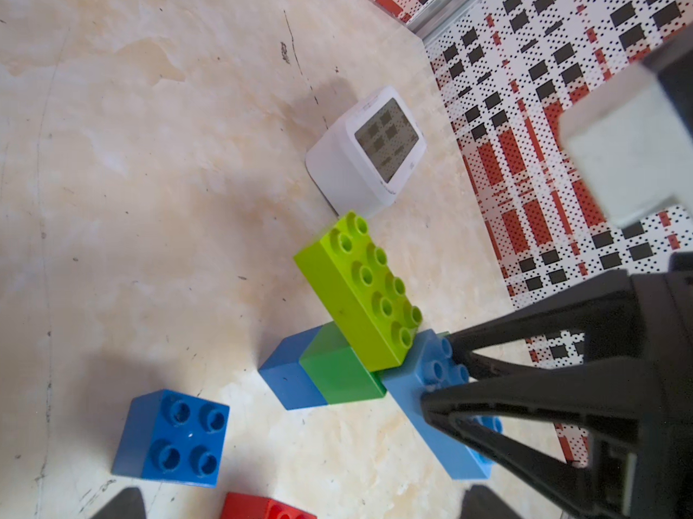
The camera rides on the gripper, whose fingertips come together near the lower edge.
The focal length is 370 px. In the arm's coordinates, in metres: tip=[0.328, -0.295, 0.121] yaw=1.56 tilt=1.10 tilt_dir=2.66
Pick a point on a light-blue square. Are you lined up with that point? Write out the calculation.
Light-blue square: pixel (286, 376)
Spot straight below the gripper: (147, 499)
Offset right in the picture ≈ 0.060 m
Offset up in the picture ≈ 0.060 m
Picture right, in the arm's axes = (cos(yaw), sin(yaw)) = (cos(1.56), sin(1.56)) = (0.011, 1.000)
Picture up, in the arm's axes = (-sin(yaw), cos(yaw)) = (-1.000, 0.011)
Move = offset right * picture right + offset up * picture up = 0.060 * (0.011, 1.000) + 0.060 * (-1.000, 0.011) = (-0.059, 0.061) m
New position = tip + move = (0.328, -0.295) + (-0.059, 0.061) = (0.269, -0.234) m
Length of the move = sqrt((-0.059)^2 + 0.061^2) = 0.085 m
Lined up (within 0.02 m)? 0.085 >= 0.02, so no
